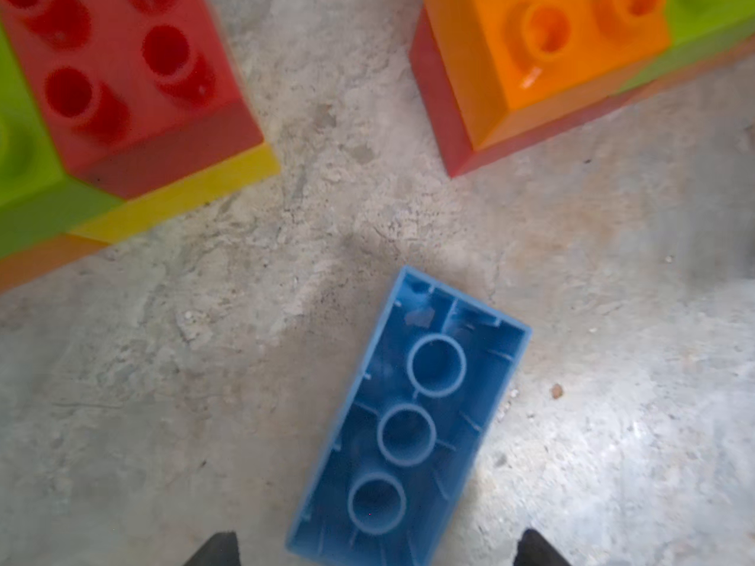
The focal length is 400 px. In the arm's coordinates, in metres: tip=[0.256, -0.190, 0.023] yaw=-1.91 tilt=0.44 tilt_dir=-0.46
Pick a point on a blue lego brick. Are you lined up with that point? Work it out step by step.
Blue lego brick: at (408, 433)
Where the gripper would land: (377, 543)
Offset right in the picture ≈ 0.007 m
Offset up in the picture ≈ 0.025 m
Picture right, in the arm's axes = (cos(yaw), sin(yaw)) = (cos(-1.91), sin(-1.91)) = (-0.333, -0.943)
Picture up, in the arm's axes = (-sin(yaw), cos(yaw)) = (0.943, -0.333)
Move = offset right × picture right + offset up × picture up = 0.007 × (-0.333, -0.943) + 0.025 × (0.943, -0.333) = (0.021, -0.015) m
Target = tip + move = (0.256, -0.190) + (0.021, -0.015) = (0.277, -0.205) m
Length of the move = √(0.021² + (-0.015)²) = 0.026 m
Lined up (within 0.02 m)? 0.026 ≥ 0.02, so no
